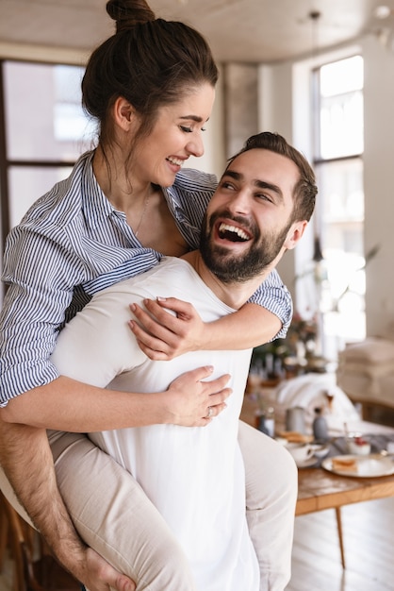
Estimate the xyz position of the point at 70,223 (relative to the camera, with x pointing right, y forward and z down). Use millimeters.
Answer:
(-275, 1735, -156)

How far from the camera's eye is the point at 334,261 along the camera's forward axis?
9.20m

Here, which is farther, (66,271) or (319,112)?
(319,112)

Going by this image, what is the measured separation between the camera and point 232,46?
28.9 feet

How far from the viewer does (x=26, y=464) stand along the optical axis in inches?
69.9

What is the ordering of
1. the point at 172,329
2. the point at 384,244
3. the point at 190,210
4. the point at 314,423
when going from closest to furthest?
the point at 172,329 → the point at 190,210 → the point at 314,423 → the point at 384,244

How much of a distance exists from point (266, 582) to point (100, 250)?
981 mm

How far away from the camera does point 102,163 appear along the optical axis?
1923 mm

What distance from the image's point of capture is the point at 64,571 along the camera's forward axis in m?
3.30

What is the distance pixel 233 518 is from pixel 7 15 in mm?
6493

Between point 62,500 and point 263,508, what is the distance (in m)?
0.61

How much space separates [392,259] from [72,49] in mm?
4168

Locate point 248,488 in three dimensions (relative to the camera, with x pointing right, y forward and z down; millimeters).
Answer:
(140, 2182, 526)

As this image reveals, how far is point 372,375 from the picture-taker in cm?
684

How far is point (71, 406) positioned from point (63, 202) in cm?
46

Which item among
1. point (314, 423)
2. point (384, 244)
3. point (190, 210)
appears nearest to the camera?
point (190, 210)

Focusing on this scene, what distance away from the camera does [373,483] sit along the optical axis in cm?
328

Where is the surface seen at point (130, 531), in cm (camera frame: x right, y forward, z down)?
(-14, 170, 50)

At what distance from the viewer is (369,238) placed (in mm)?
8383

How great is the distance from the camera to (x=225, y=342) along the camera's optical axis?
71.8 inches

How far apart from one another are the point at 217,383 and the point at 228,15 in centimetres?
635

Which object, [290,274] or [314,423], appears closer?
[314,423]

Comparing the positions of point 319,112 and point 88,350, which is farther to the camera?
point 319,112
